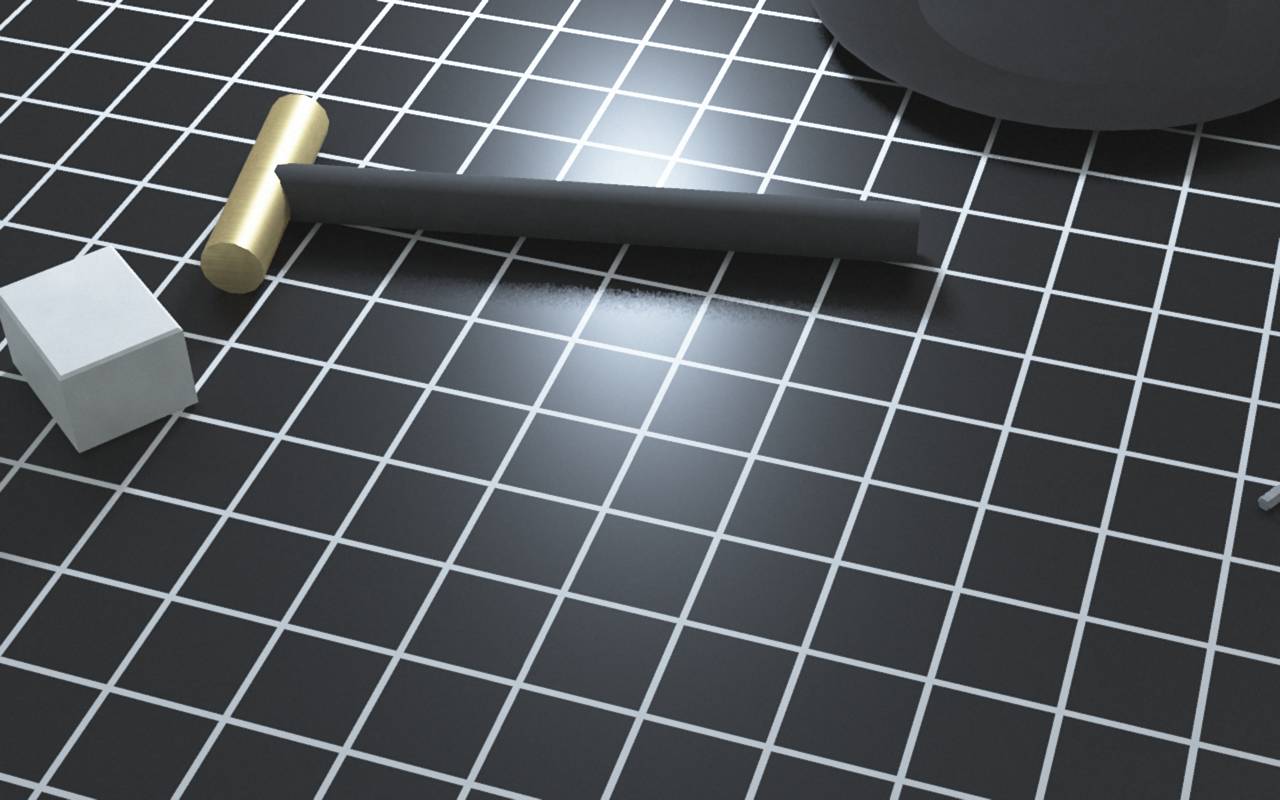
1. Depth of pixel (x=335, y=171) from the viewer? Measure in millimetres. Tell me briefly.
888mm, roughly.
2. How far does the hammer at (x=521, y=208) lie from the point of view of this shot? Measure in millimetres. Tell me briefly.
Somewhere near 874mm.
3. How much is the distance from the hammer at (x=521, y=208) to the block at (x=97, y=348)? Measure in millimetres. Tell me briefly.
Around 190mm, point to point.
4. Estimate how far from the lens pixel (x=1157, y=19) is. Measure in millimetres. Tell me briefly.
Around 1007mm.
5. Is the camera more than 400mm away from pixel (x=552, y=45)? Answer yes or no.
Yes.
